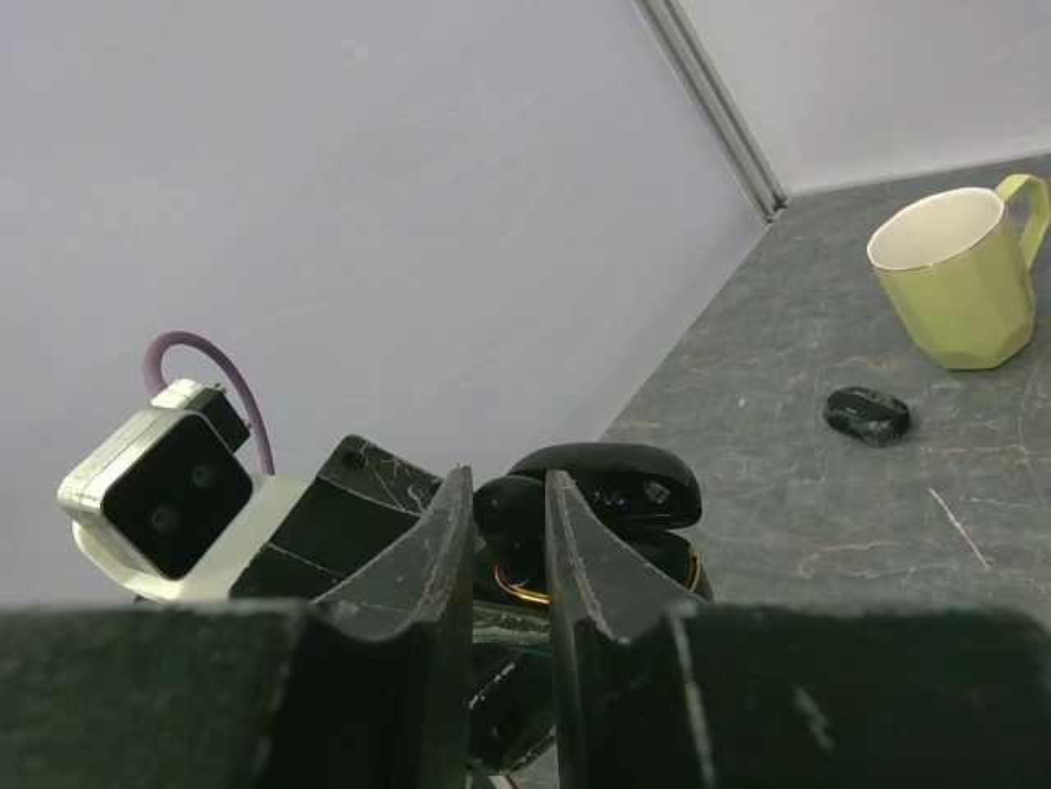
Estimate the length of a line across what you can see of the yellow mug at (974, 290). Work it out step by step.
Real size ≈ 12.7 cm
Edges: (950, 191), (994, 368)
Size in pixels = √((994 - 950)² + (368 - 191)²) = 182 px
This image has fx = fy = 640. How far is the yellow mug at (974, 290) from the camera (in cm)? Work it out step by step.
Depth = focal length · real size / size in pixels = 640 · 12.7 / 182 = 44.7 cm
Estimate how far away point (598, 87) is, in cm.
74.5
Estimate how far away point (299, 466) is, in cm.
64.5
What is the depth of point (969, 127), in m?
0.63
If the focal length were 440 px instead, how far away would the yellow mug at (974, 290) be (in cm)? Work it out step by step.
Depth = focal length · real size / size in pixels = 440 · 12.7 / 182 = 30.7 cm
